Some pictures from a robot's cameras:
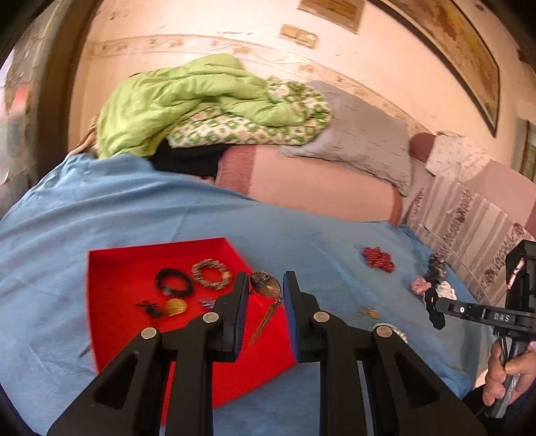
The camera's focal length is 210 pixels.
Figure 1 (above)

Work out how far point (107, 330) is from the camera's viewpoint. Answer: 161 mm.
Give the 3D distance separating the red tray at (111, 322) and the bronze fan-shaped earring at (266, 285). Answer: 208 mm.
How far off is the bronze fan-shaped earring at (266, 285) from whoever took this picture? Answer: 122 mm.
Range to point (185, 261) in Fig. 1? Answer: 314 mm.
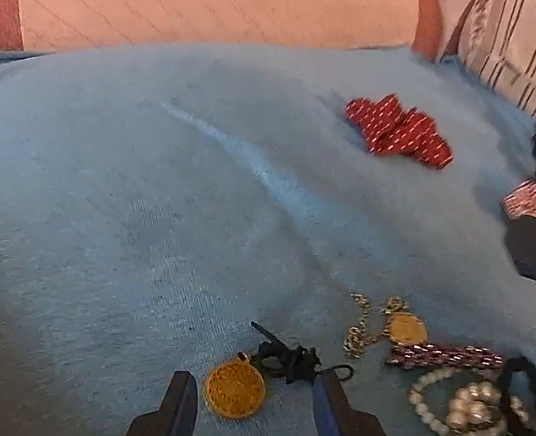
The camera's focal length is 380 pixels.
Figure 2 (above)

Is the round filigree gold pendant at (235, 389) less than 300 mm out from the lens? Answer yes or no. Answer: Yes.
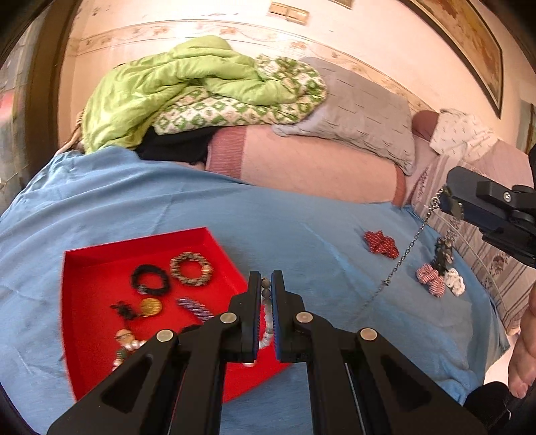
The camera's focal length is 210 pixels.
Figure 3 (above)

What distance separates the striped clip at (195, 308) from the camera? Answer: 223 mm.
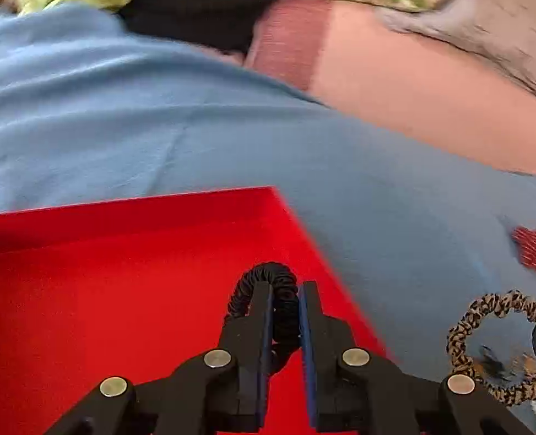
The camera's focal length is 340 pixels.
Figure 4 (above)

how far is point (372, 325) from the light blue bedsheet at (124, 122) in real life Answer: 291 mm.
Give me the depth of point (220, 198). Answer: 244 mm.
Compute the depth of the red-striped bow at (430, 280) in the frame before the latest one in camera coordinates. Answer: 353 mm.
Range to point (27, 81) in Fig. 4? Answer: 278 mm.
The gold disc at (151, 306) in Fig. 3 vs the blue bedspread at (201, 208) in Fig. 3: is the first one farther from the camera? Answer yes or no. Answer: No.
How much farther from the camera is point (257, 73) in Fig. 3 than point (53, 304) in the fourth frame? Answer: 380 mm.
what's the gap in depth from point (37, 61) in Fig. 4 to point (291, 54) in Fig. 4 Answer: 200 mm.
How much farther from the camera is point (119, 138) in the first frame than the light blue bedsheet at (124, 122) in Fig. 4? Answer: 158 mm.
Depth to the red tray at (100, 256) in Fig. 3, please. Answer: 220 mm.
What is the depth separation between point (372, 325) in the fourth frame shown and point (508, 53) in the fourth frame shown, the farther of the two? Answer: 243 mm.
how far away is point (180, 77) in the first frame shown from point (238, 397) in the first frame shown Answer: 836 mm.
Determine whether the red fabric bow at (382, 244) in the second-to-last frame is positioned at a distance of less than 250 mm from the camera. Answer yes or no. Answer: No.
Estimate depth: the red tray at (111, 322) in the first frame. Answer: 172 mm.
